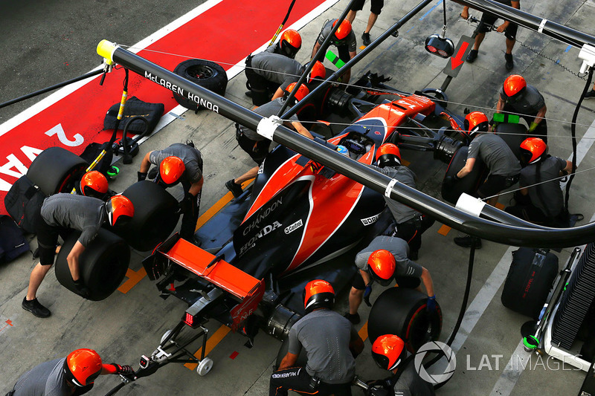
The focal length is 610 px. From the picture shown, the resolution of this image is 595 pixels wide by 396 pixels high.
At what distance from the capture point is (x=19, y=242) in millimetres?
7750

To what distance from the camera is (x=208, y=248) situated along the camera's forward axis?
760cm

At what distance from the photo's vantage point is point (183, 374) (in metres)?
6.66

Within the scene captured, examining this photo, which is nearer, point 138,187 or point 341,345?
point 341,345

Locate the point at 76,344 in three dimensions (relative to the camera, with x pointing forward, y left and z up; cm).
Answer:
(691, 249, -165)

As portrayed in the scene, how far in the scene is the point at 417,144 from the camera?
862cm

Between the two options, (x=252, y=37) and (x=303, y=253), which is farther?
(x=252, y=37)

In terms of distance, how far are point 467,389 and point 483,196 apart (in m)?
2.78

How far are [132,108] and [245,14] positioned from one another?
3624 millimetres

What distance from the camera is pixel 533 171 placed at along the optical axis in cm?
796

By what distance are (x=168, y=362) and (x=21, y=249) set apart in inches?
109

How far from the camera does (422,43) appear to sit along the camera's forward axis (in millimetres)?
11453

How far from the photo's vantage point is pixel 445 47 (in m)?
8.89

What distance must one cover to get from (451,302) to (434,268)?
542mm

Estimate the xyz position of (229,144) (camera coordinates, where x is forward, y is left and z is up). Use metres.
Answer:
(9.36, 1.04, 0.82)

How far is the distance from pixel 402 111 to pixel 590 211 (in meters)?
2.96

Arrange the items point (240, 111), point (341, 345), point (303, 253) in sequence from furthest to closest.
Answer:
point (303, 253), point (341, 345), point (240, 111)

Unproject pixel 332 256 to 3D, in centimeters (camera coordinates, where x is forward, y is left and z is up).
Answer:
(750, -42, -72)

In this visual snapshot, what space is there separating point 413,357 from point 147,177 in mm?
4365

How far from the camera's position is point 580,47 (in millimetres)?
5961

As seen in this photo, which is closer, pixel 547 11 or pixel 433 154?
pixel 433 154

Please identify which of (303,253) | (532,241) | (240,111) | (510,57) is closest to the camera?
(532,241)

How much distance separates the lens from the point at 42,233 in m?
6.85
